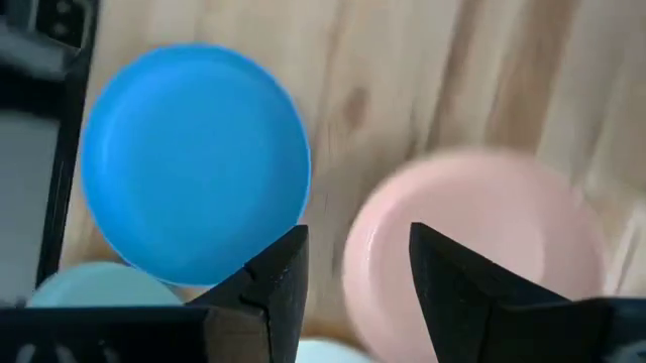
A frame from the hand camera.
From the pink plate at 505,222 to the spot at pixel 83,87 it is thirty-nine centimetres.
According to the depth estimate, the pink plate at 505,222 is twenty-six centimetres from the camera.
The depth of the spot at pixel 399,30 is twenty-seven centimetres.
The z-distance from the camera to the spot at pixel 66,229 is thirty centimetres.
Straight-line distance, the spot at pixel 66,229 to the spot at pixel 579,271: forty-four centimetres.
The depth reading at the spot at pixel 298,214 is twenty-six centimetres.
